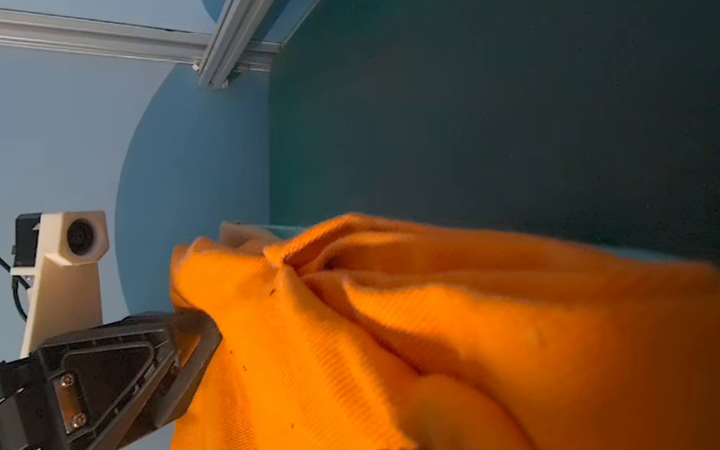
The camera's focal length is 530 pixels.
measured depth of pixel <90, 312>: 12.3 inches
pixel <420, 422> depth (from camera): 3.8 inches
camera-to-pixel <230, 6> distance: 21.5 inches
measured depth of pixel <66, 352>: 11.1 inches
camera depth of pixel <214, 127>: 29.6 inches
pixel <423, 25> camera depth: 13.3 inches
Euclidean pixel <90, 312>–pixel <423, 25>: 10.1 inches
